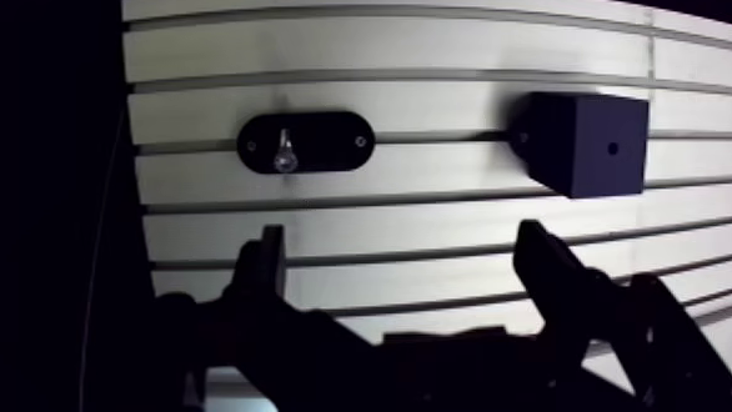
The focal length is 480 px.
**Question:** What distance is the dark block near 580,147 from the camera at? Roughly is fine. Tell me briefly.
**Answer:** Depth: 31 centimeters.

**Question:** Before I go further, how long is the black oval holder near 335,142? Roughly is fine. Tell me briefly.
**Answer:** My estimate is 11 centimeters.

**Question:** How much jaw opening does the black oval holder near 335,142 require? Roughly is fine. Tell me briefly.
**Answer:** I'd say 5 centimeters.

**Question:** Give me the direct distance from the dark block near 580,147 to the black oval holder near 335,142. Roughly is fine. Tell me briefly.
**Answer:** Looks like 18 centimeters.

